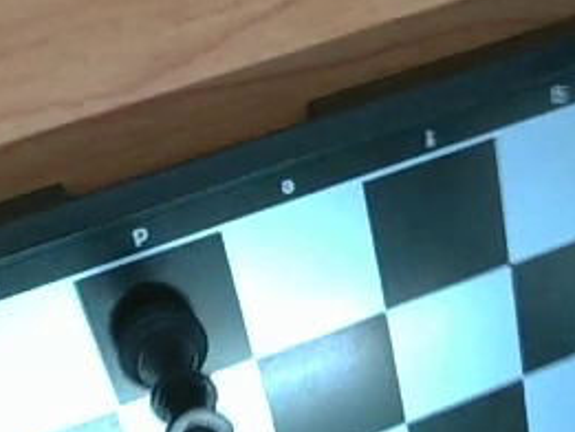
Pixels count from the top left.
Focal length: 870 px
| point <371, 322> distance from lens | 19.6 cm |
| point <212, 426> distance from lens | 14.4 cm |
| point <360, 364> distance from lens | 19.8 cm |
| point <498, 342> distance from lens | 21.0 cm |
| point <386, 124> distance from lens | 18.2 cm |
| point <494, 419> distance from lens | 21.8 cm |
